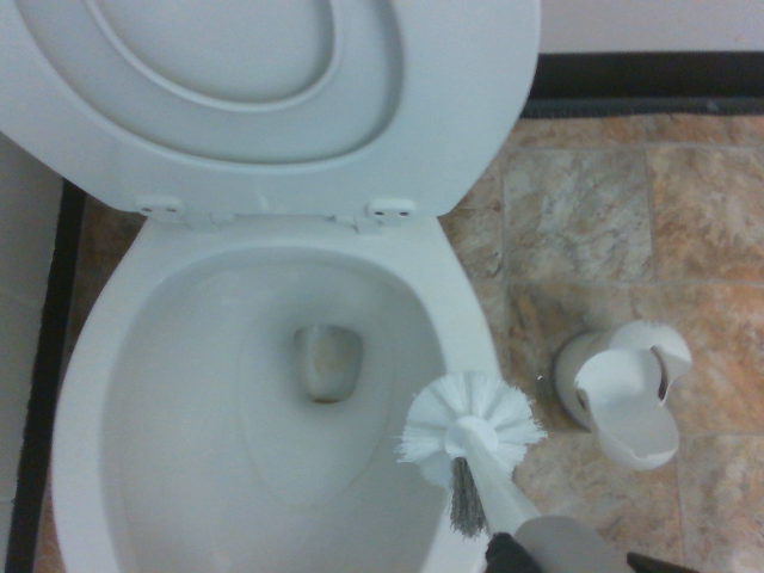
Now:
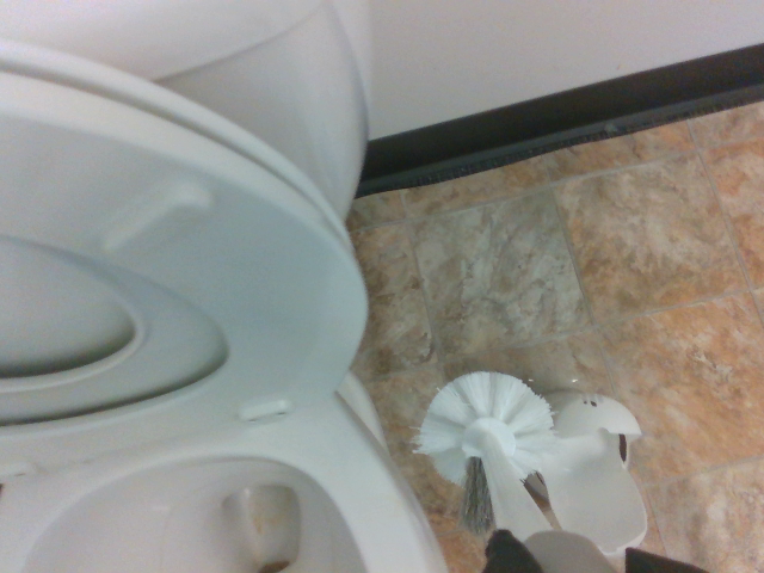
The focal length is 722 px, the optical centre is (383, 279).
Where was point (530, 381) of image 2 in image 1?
[585, 318]
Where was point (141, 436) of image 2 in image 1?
[276, 206]
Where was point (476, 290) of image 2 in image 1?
[553, 226]
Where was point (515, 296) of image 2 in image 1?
[588, 239]
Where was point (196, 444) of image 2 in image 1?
[311, 239]
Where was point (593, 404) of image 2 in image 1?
[652, 326]
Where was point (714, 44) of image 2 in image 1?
out of view
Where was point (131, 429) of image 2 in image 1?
[275, 192]
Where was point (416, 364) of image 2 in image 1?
[481, 277]
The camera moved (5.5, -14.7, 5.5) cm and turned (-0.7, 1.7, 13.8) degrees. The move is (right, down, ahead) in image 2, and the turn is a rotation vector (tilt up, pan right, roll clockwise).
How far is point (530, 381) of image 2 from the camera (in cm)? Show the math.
In image 1: (585, 318)
Lens distortion: small
With the camera's turn undone = (585, 318) rotated by (0.7, -1.7, -13.8) degrees = (565, 263)
Parallax in y = 263 − 381 = -118 px
Pixels from centre = 263 − 279 = -16 px
Depth = (focal length × move down − pixels from centre × move ahead) ÷ parallax = (722 × (-14.7) − (-16) × 5.5) ÷ (-118) = (-10613.4 − (-88)) ÷ (-118) = -10525.4 ÷ (-118) = 89.2 cm
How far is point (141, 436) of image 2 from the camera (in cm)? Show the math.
In image 1: (276, 206)
Lens distortion: small
With the camera's turn undone = (276, 206) rotated by (0.7, -1.7, -13.8) degrees = (239, 227)
Parallax in y = 227 − 436 = -209 px
Pixels from centre = 227 − 279 = -52 px
Depth = (focal length × move down − pixels from centre × move ahead) ÷ parallax = (722 × (-14.7) − (-52) × 5.5) ÷ (-209) = (-10613.4 − (-286)) ÷ (-209) = -10327.4 ÷ (-209) = 49.4 cm
